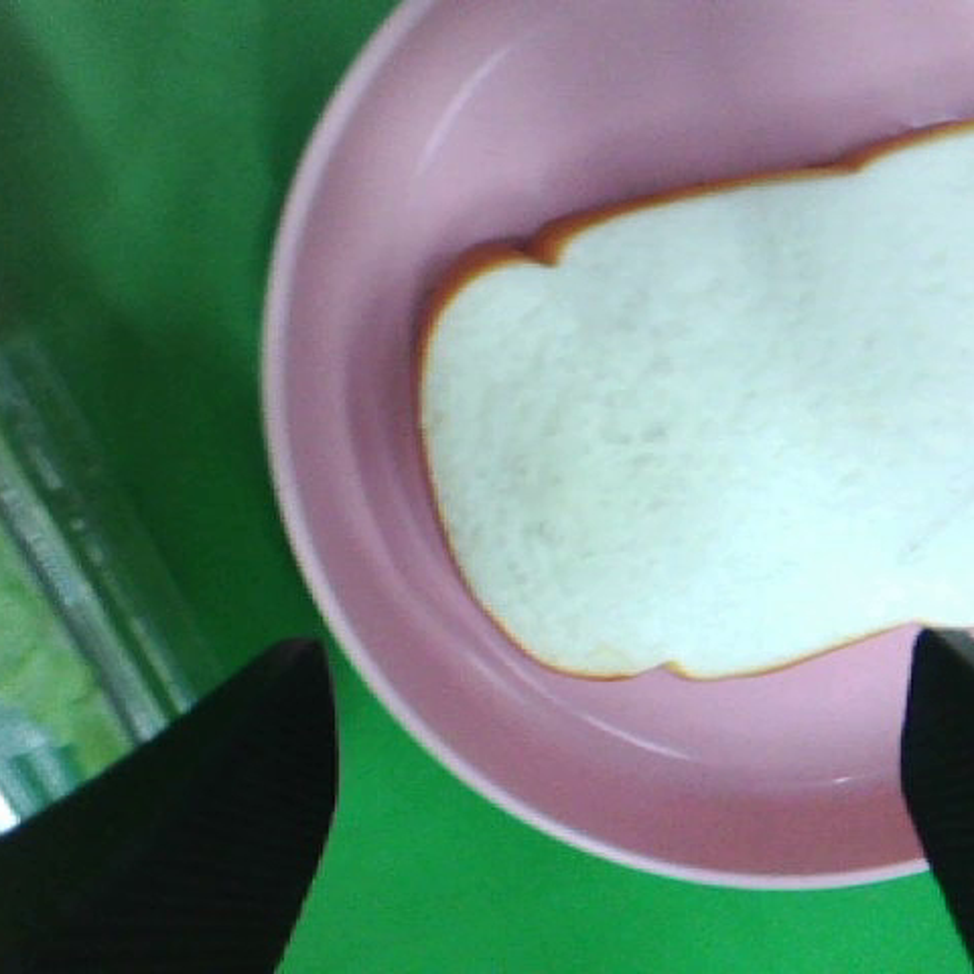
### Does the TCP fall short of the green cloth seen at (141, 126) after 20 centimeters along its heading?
no

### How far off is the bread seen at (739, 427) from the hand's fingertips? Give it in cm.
approx. 8.8 centimeters

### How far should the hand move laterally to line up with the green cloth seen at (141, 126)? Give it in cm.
9.3 centimeters to the left

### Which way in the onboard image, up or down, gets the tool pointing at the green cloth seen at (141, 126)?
up

